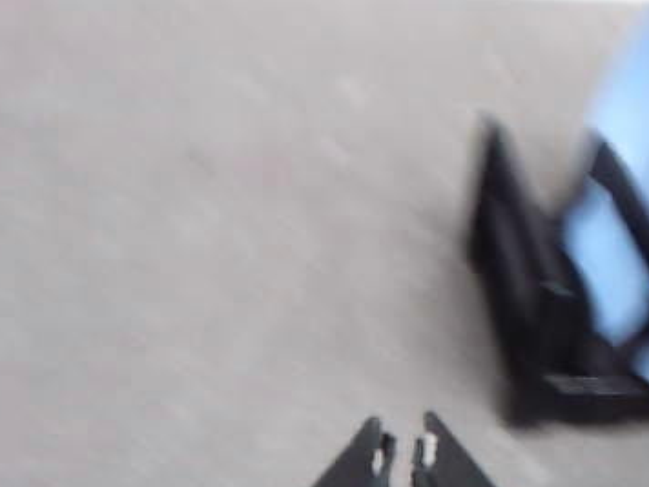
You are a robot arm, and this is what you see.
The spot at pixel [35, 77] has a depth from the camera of 54.1 cm.
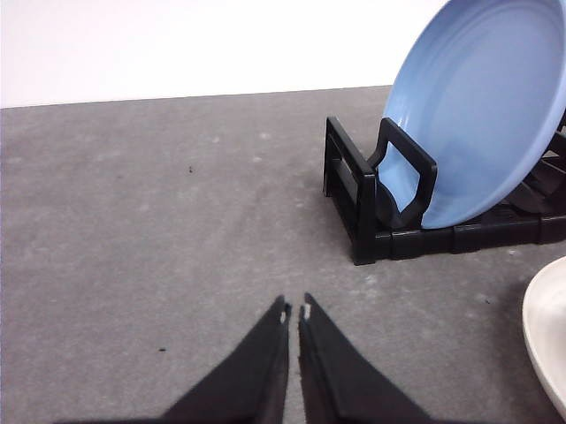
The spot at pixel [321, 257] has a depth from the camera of 32.4 cm.
